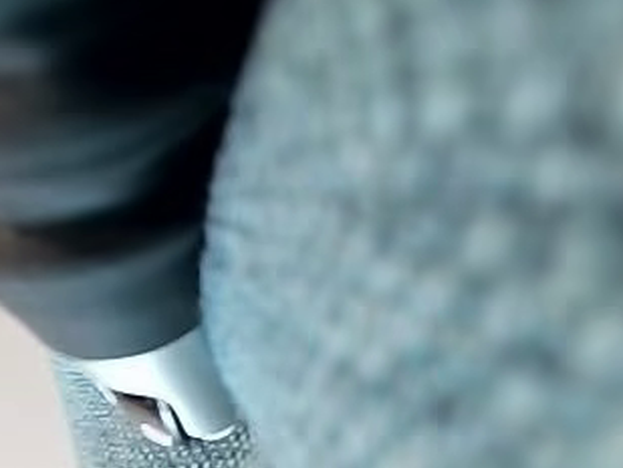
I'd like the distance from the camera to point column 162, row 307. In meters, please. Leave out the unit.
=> 0.083
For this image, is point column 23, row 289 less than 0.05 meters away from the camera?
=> no
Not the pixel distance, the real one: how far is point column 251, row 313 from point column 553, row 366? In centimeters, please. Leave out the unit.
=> 3.8
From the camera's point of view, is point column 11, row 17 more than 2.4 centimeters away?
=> yes
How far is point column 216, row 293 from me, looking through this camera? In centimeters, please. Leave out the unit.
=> 7.9
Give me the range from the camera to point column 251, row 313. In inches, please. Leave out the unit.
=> 2.7
